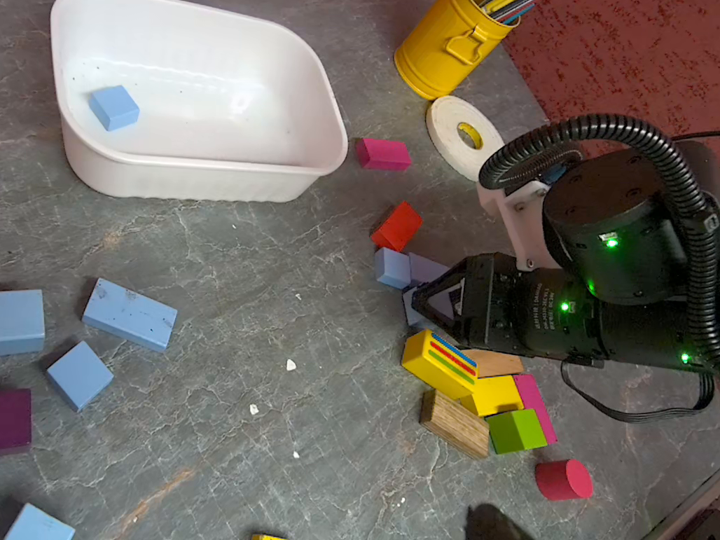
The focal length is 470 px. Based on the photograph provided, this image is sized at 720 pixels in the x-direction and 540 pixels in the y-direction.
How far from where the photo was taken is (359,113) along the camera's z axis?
0.57 m

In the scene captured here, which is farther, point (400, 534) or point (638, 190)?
point (400, 534)

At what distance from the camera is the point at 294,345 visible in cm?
38.7

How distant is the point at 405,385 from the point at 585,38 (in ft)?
2.13

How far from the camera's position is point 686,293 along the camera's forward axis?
0.30 metres

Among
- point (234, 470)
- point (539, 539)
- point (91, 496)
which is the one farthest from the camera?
point (539, 539)

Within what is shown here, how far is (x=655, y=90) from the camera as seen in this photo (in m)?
0.79

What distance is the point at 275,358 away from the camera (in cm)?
37.1

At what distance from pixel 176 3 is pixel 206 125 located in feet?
0.33

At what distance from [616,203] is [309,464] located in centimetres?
24.3

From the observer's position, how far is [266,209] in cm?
42.9

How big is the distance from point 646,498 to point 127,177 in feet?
1.89

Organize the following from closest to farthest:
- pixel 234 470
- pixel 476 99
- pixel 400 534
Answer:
1. pixel 234 470
2. pixel 400 534
3. pixel 476 99

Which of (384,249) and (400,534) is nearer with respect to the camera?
(400,534)

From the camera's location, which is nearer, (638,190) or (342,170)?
(638,190)

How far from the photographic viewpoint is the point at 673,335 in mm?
314

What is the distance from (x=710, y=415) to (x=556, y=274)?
459 millimetres

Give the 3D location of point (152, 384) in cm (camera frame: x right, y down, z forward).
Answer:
(-14.3, 7.5, 30.3)

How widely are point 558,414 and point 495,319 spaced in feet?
0.70

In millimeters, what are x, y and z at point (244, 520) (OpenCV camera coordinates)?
(-77, 156, 307)

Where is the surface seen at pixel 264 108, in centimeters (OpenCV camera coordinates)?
(-10.0, -15.6, 47.6)

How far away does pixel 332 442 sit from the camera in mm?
372

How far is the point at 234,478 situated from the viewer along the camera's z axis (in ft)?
1.03
